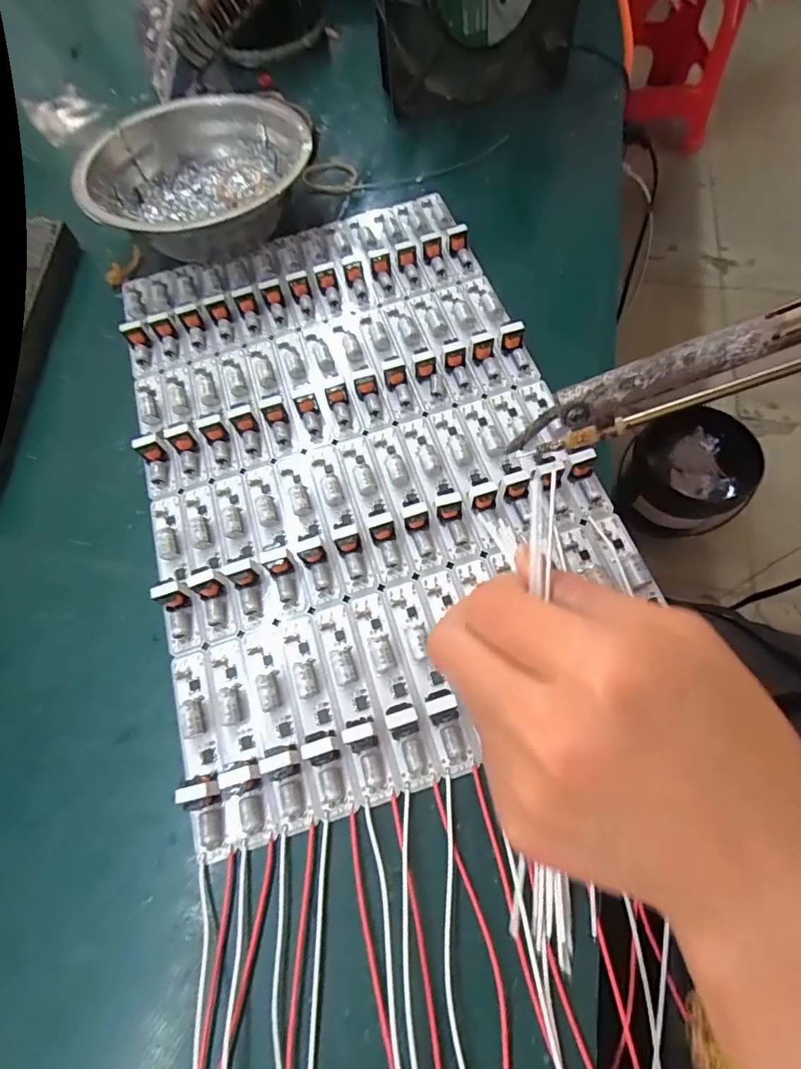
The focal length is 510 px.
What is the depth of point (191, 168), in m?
0.276
